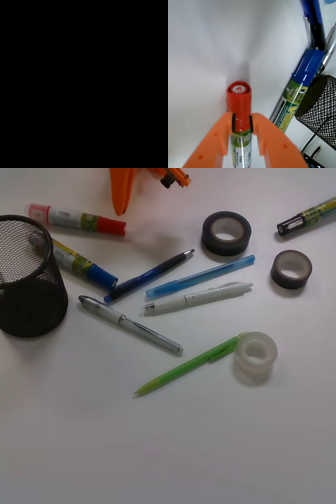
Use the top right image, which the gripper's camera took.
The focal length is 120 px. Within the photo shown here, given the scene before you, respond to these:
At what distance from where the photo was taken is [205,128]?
9.0 centimetres

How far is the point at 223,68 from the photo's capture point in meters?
0.076

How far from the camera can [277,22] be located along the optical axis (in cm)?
8.5

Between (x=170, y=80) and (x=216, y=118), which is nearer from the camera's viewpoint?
(x=170, y=80)

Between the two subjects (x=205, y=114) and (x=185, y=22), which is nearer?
(x=185, y=22)

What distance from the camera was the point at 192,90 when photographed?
0.070m

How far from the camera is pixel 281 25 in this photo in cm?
8.8

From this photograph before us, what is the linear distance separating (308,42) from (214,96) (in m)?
0.103

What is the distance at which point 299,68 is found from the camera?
0.124m

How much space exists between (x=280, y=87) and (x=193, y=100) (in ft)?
0.288

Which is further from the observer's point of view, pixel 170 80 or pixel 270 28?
pixel 270 28

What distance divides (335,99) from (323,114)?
0.026m

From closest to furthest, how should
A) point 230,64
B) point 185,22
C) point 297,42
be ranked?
point 185,22 < point 230,64 < point 297,42

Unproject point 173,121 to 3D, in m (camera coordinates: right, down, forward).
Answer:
(-0.049, 0.023, 0.072)

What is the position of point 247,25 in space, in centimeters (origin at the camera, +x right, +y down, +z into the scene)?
(-0.3, -3.5, 7.2)

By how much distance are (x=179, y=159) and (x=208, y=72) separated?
73 millimetres

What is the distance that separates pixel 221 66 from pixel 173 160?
7.9 cm

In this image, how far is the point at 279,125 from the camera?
0.139m

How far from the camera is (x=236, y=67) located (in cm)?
8.2

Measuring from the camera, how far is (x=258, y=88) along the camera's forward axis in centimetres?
10.8

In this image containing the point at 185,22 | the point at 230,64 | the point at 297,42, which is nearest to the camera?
the point at 185,22

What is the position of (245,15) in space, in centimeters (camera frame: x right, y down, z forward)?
(-0.4, -3.9, 6.9)

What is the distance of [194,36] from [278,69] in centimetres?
7.7
